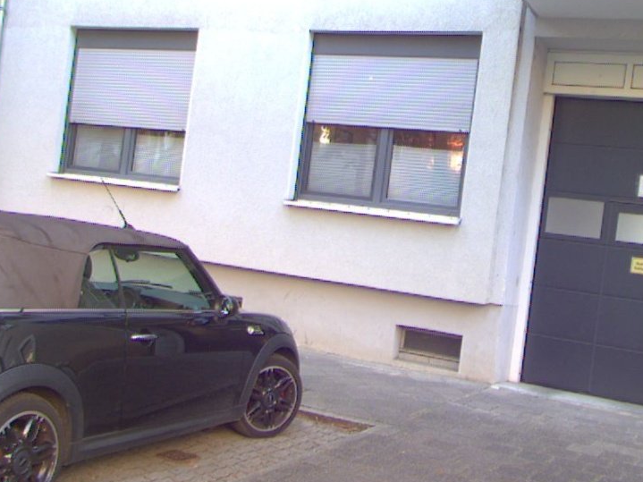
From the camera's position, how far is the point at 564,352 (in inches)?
363

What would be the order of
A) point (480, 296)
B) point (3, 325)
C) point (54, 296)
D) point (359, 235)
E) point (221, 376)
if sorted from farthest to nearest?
point (359, 235) > point (480, 296) > point (221, 376) > point (54, 296) > point (3, 325)

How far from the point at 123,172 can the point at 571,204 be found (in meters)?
5.73

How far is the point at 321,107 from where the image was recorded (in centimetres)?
1016

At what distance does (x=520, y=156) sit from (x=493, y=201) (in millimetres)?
523

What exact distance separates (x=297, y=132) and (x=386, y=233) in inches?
63.9

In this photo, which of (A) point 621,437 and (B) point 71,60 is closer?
(A) point 621,437

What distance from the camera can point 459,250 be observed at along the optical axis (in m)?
9.10

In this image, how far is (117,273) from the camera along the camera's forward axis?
514 centimetres

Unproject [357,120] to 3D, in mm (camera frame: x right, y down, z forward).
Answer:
(424, -1296, 9945)

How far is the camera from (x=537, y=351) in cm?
936

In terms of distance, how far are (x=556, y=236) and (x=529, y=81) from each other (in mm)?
1628

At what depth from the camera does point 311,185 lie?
33.9ft

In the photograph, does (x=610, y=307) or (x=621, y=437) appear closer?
(x=621, y=437)

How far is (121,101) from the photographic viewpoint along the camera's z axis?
462 inches

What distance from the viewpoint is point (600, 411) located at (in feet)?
26.8

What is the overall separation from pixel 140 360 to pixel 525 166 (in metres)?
5.32

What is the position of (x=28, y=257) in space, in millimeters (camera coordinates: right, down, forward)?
(-1455, 86, 4605)

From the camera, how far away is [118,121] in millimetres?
11741

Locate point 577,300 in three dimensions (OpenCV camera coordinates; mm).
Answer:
(2742, 608, 9194)

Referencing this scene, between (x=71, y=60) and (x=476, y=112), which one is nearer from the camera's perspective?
(x=476, y=112)

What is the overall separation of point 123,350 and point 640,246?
5842 millimetres

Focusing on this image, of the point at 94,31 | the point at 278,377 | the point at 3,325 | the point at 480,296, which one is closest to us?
the point at 3,325
